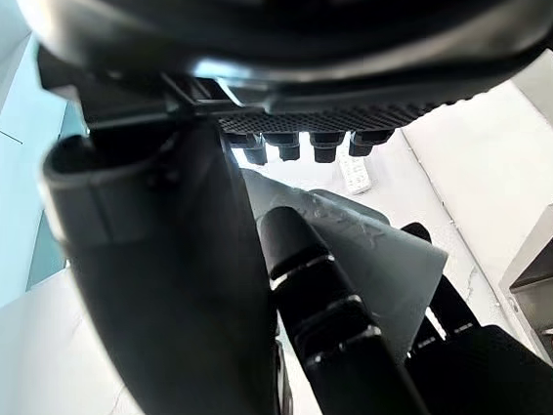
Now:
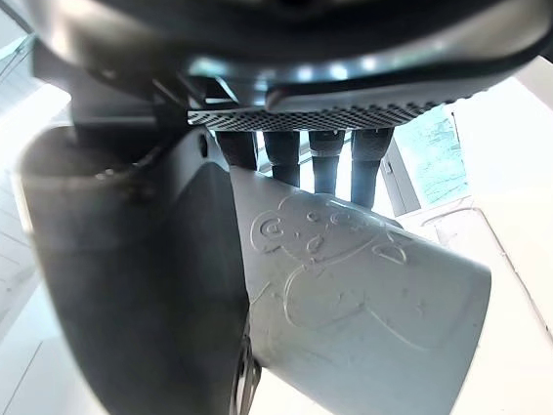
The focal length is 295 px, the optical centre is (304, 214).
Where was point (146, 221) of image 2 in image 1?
on the gripper
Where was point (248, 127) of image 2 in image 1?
on the gripper
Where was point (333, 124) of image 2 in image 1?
on the gripper
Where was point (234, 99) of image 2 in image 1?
on the gripper
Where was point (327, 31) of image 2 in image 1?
on the gripper
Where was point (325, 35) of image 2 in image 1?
on the gripper
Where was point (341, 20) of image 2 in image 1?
on the gripper
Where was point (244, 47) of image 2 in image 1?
on the gripper
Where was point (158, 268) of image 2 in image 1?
on the gripper
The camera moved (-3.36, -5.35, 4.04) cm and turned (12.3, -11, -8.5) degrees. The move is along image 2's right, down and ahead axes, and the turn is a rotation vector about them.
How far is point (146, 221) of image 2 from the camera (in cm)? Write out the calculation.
Match in image 1: it moves with the camera, so can't triangulate
Depth by eye ≈ 4.4 cm
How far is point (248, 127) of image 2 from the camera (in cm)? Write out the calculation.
Match in image 1: it moves with the camera, so can't triangulate
Depth by eye ≈ 8.7 cm
